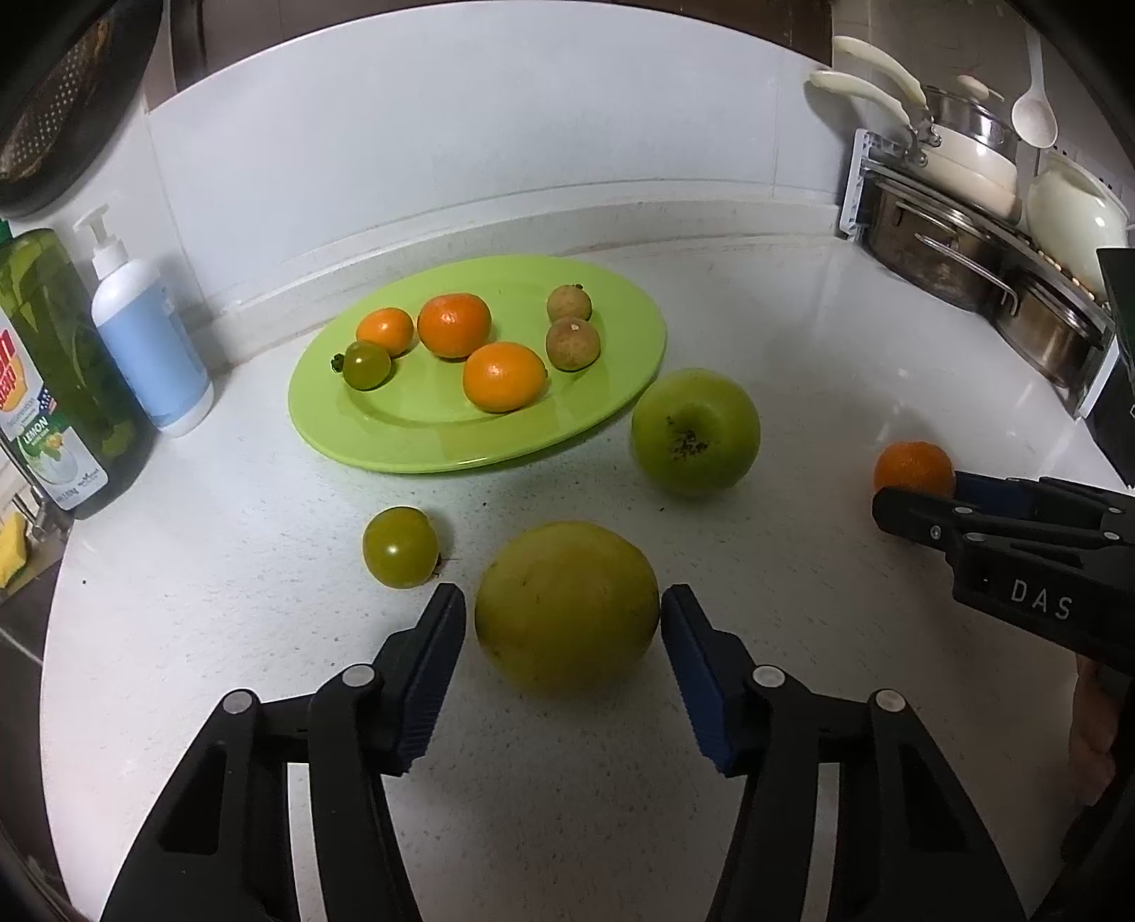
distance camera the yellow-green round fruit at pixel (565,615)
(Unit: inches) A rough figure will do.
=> About 4 inches.
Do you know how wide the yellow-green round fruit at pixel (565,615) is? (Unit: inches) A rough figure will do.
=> About 2 inches.
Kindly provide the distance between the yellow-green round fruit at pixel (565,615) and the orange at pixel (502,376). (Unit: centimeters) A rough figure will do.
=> About 12 centimeters.
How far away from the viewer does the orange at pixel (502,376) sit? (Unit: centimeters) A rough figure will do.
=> About 19 centimeters.
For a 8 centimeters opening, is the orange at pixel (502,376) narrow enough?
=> Yes.
